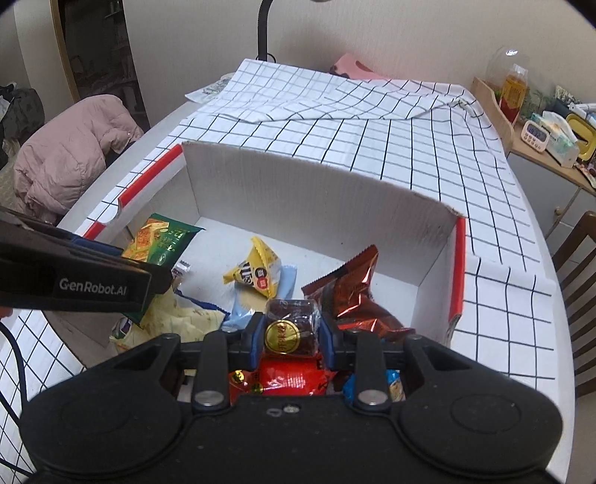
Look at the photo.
The 3D distance between pixel x=95, y=166 and pixel x=248, y=104 comes to 21.3 inches.
From where the picture was taken, pixel x=63, y=196 is about 25.0 inches away.
The segment joining pixel x=120, y=77 and pixel x=63, y=196 has a length of 109.0 inches.
Measured from the camera, pixel x=380, y=257 is 10.4 inches away.
Pixel x=95, y=166 has a depth from the camera of 26.7 inches.
